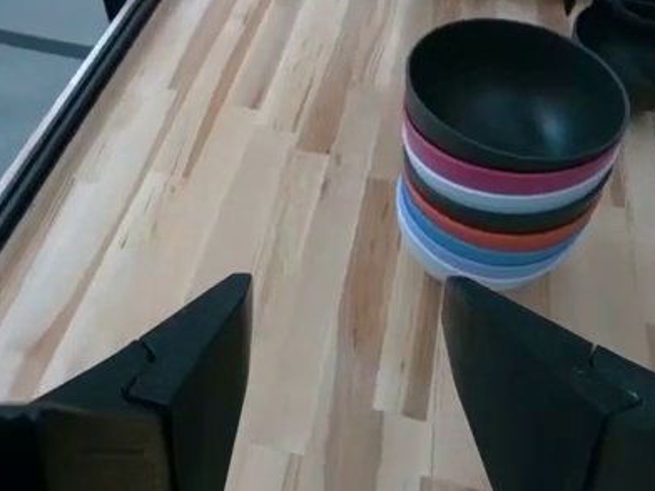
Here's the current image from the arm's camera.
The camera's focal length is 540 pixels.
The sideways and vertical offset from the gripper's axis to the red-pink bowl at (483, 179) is 10.0 centimetres right and 4.4 centimetres down.
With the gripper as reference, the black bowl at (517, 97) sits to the right.
